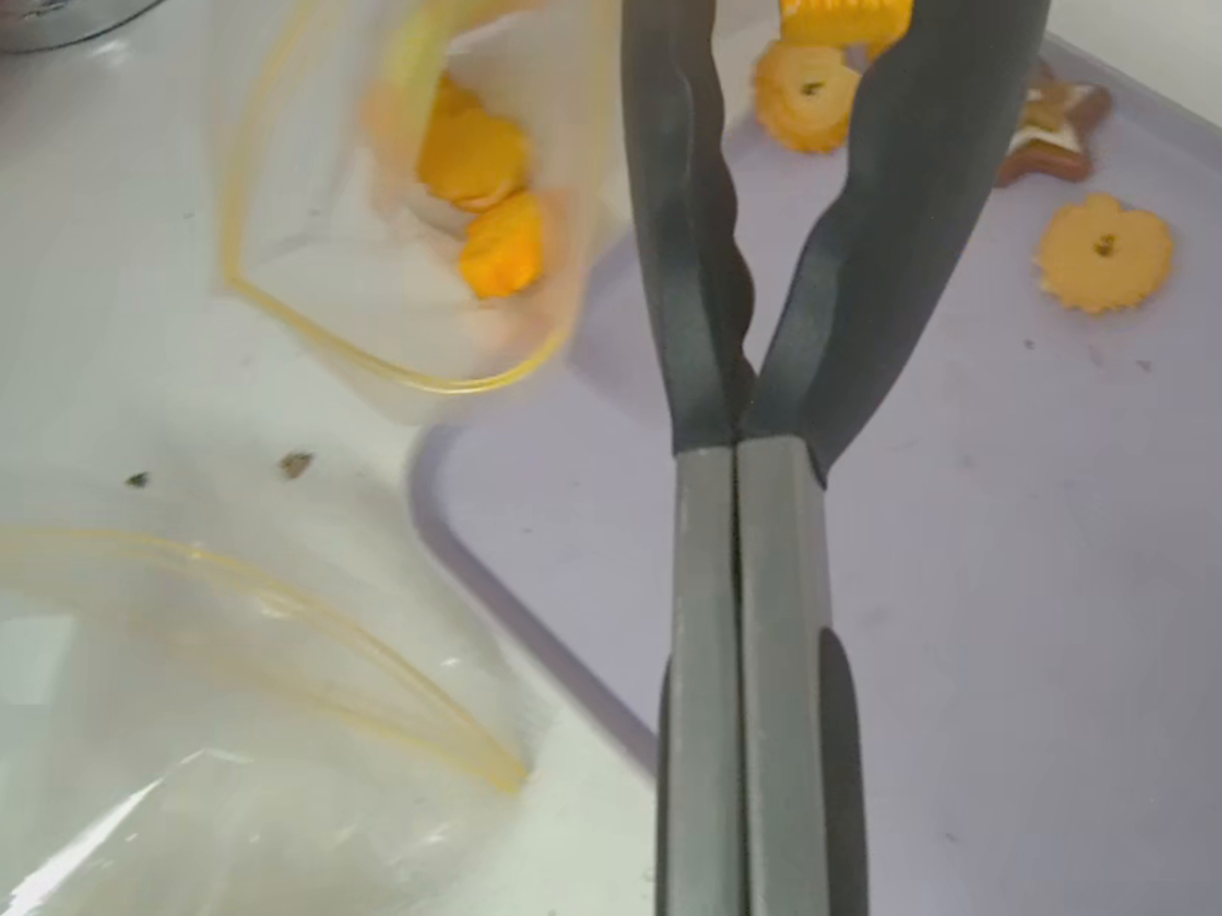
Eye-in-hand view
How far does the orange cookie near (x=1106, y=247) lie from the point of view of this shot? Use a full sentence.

From where the picture was taken, the orange cookie near (x=1106, y=247) is about 32.9 centimeters away.

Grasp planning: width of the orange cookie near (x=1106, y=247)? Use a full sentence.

Side to side, the width of the orange cookie near (x=1106, y=247) is about 4.0 centimeters.

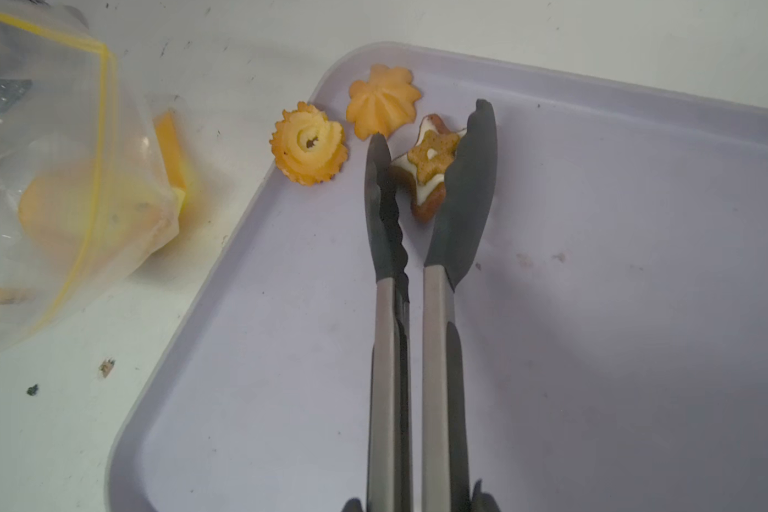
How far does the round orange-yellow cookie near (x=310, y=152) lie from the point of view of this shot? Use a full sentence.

From where the picture was taken, the round orange-yellow cookie near (x=310, y=152) is about 20.7 centimeters away.

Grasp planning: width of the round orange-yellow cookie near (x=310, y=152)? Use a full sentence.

Side to side, the width of the round orange-yellow cookie near (x=310, y=152) is about 4.4 centimeters.

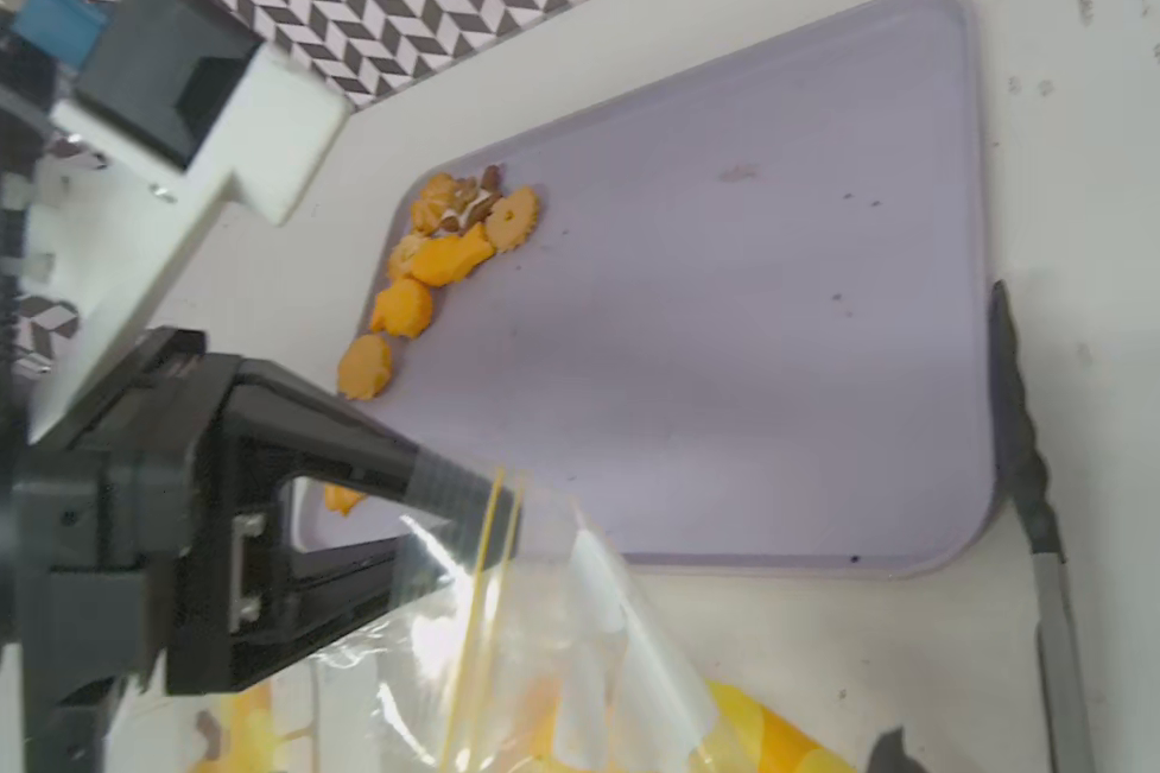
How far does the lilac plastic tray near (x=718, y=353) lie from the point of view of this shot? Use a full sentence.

From where the picture was taken, the lilac plastic tray near (x=718, y=353) is about 34.9 centimeters away.

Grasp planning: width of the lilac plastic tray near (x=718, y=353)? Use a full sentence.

Side to side, the width of the lilac plastic tray near (x=718, y=353) is about 27.6 centimeters.

